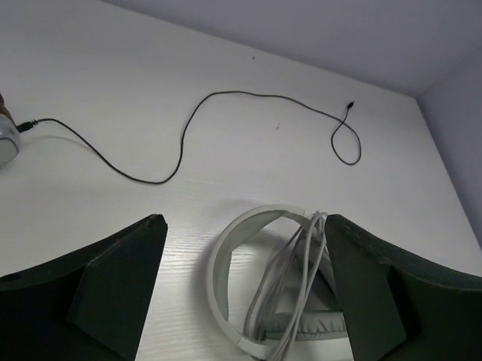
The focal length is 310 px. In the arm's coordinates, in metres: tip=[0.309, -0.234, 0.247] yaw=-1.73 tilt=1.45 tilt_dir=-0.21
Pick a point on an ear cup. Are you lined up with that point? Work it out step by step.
Ear cup: at (318, 324)
Where the gripper would land if lowered vertically: (157, 306)
Gap right in the picture ≈ 0.143 m
Gap up in the picture ≈ -0.022 m
Picture right, in the arm's axes = (cos(yaw), sin(yaw)) = (cos(-1.73), sin(-1.73)) = (-0.159, -0.987)
Picture up, in the arm's axes = (-sin(yaw), cos(yaw)) = (0.987, -0.159)
Move = gap right × picture right + gap up × picture up = 0.143 × (-0.159, -0.987) + (-0.022) × (0.987, -0.159) = (-0.044, -0.138) m
Goal = tip + move = (0.309, -0.234) + (-0.044, -0.138) = (0.265, -0.372) m
Length of the move = √((-0.044)² + (-0.138)²) = 0.145 m
Lined up (within 0.02 m)? 0.145 ≥ 0.02, so no
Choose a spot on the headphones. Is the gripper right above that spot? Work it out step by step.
Headphones: at (300, 338)
Where the gripper would land if lowered vertically: (157, 306)
Gap right in the picture ≈ 0.129 m
Gap up in the picture ≈ -0.033 m
Picture right, in the arm's axes = (cos(yaw), sin(yaw)) = (cos(-1.73), sin(-1.73)) = (-0.159, -0.987)
Picture up, in the arm's axes = (-sin(yaw), cos(yaw)) = (0.987, -0.159)
Move = gap right × picture right + gap up × picture up = 0.129 × (-0.159, -0.987) + (-0.033) × (0.987, -0.159) = (-0.053, -0.122) m
Goal = tip + move = (0.309, -0.234) + (-0.053, -0.122) = (0.256, -0.356) m
Length of the move = √((-0.053)² + (-0.122)²) = 0.133 m
Lined up (within 0.02 m)? 0.133 ≥ 0.02, so no
